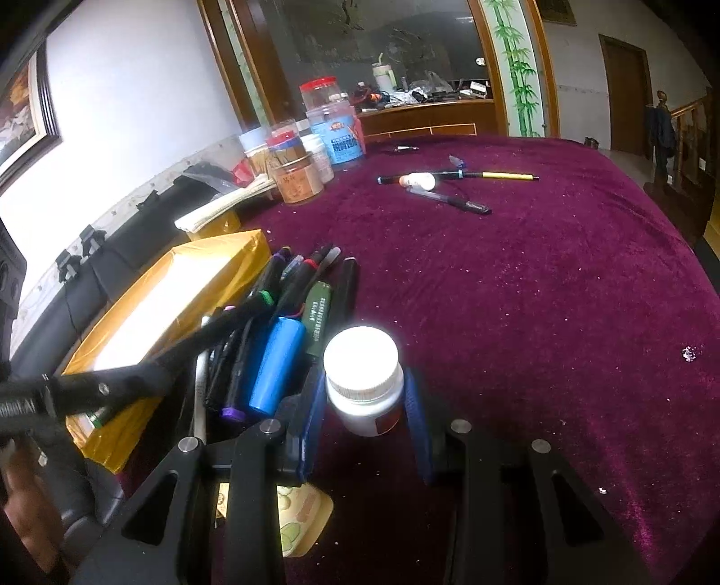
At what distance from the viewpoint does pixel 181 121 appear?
116.7cm

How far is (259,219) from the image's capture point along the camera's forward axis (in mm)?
468

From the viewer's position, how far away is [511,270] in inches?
8.58

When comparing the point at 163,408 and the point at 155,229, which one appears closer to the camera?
the point at 163,408

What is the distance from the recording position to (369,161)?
0.586m

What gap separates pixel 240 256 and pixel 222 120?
73.79 inches

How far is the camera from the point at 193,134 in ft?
4.194

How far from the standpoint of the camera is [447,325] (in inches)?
7.60

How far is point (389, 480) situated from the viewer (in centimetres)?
12.4

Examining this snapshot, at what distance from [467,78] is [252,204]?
118.1cm

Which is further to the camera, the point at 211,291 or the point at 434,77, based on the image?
the point at 434,77

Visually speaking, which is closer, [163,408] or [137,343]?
[163,408]

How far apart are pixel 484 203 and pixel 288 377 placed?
12.38 inches

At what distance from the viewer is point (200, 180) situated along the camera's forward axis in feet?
3.923

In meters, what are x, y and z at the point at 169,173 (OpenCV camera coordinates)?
(-1.138, -0.774, 1.211)

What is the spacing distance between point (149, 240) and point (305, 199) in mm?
1082

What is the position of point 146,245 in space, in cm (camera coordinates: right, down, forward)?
(-102.5, -27.9, 100.3)

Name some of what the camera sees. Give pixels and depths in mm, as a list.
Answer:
- white bottle (363,378): 95 mm
- yellow box (180,297): 315 mm
- maroon cloth (540,293): 190 mm
